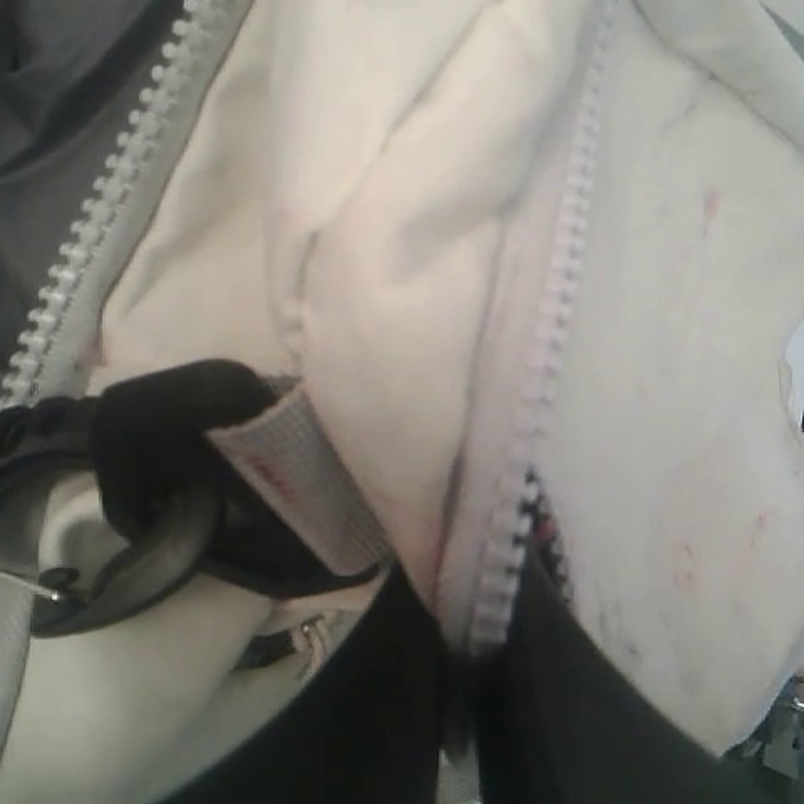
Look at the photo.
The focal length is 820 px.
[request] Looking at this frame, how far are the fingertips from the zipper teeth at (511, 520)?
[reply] I estimate 27 mm.
